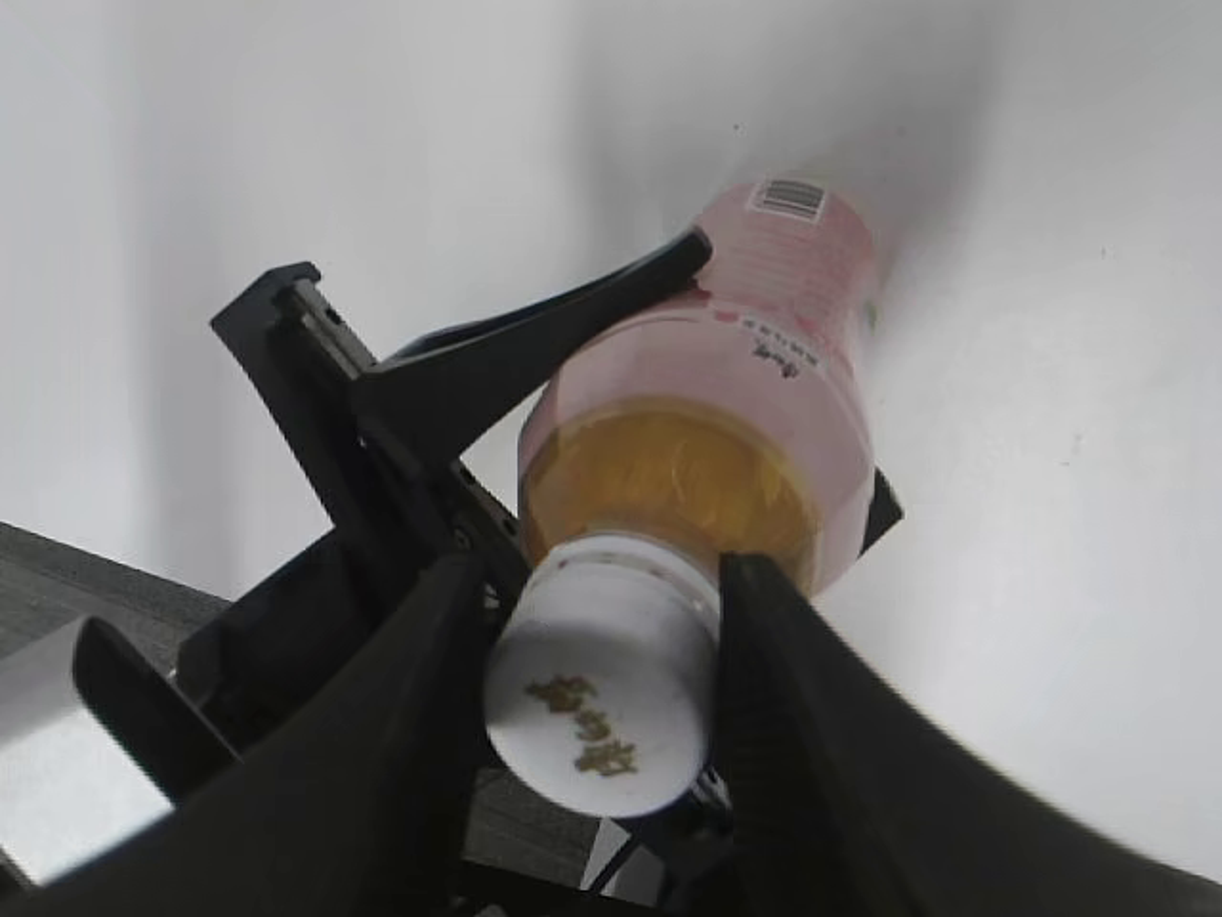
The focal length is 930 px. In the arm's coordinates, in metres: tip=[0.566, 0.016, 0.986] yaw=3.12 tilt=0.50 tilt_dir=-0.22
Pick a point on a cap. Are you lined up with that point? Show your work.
Cap: pixel (596, 690)
Where the gripper would land: (606, 620)
Gap right in the image ≈ 0.005 m
Gap up in the image ≈ -0.002 m
Image right, in the arm's axes = (cos(yaw), sin(yaw)) = (cos(3.12), sin(3.12)) = (-1.000, 0.022)
Image up, in the arm's axes = (-sin(yaw), cos(yaw)) = (-0.022, -1.000)
Move = gap right * image right + gap up * image up = 0.005 * (-1.000, 0.022) + (-0.002) * (-0.022, -1.000) = (-0.005, 0.002) m
Target = tip + move = (0.566, 0.016) + (-0.005, 0.002) = (0.561, 0.018) m
Length of the move = sqrt((-0.005)^2 + 0.002^2) = 0.005 m
Lined up (within 0.02 m)? 0.005 < 0.02, so yes
